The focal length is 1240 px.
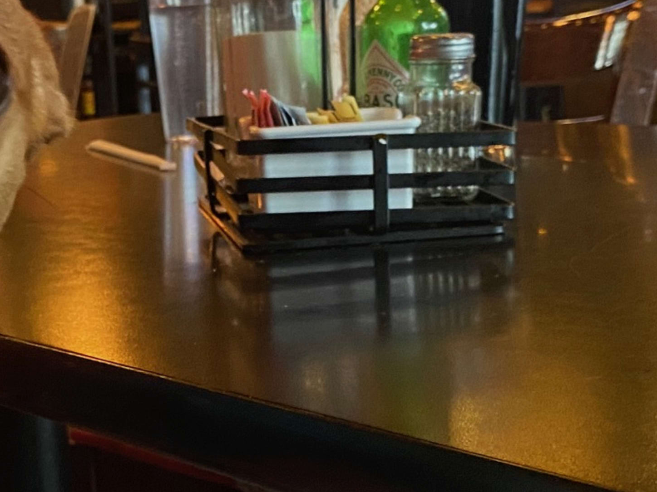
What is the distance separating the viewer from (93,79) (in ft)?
16.6

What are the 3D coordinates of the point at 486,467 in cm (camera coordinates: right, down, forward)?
(7, 10, 55)

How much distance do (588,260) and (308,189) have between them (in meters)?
0.21

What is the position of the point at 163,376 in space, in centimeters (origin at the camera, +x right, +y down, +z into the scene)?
(-9, 7, 67)

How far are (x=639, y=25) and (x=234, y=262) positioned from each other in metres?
1.13

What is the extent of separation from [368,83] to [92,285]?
39 cm

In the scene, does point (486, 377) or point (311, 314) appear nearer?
point (486, 377)

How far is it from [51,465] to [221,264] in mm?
313

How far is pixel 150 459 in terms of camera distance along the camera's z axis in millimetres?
1388

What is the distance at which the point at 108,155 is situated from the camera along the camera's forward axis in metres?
1.50

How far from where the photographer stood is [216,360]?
2.28 ft

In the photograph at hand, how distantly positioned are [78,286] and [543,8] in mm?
3606

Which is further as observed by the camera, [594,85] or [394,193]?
[594,85]

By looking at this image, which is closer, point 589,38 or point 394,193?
point 394,193

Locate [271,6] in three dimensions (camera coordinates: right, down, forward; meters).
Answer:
(-0.06, -0.25, 1.27)

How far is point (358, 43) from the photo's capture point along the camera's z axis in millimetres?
1236

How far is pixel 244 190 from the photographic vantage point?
3.14 feet

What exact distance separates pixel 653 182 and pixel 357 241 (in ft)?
1.24

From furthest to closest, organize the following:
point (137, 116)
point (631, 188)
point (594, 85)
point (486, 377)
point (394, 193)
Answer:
point (594, 85), point (137, 116), point (631, 188), point (394, 193), point (486, 377)

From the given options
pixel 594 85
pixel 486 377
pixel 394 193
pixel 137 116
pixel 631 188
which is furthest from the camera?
pixel 594 85

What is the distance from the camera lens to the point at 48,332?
76 centimetres

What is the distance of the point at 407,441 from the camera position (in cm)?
57

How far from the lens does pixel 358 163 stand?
0.98 metres
